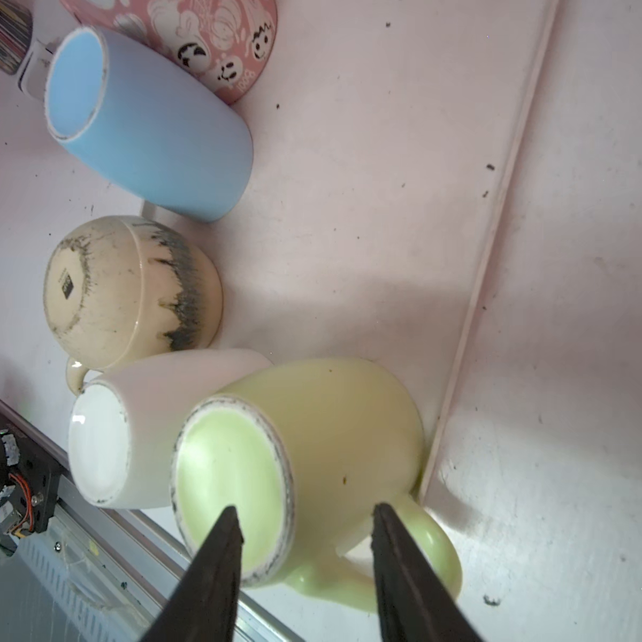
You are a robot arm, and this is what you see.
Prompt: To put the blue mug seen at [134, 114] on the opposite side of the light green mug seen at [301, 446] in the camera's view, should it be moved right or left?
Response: Right

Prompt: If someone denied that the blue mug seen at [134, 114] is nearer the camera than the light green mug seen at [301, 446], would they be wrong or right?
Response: Right

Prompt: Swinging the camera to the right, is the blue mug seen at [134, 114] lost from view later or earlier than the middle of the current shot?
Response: Earlier

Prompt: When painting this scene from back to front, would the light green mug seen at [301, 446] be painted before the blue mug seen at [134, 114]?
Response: No

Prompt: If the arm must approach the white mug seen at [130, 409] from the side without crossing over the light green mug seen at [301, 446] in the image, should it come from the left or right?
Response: Left

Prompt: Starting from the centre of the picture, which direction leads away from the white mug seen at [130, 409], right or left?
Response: Right

